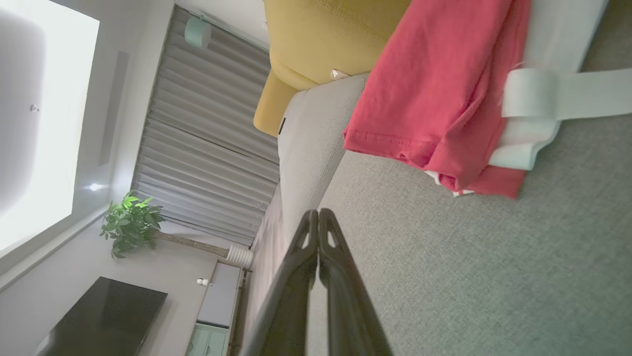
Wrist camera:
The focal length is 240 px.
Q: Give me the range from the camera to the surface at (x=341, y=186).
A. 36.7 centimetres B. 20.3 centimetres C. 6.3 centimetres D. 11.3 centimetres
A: A
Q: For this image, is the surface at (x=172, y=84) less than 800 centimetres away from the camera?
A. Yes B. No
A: A
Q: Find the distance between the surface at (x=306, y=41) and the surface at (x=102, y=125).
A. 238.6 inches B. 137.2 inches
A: B
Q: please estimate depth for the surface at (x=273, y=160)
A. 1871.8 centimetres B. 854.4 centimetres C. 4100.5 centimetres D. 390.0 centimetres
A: D
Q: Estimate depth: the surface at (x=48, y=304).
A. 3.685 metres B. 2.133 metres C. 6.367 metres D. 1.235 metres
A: B
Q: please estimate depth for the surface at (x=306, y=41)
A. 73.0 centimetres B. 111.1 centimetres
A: A
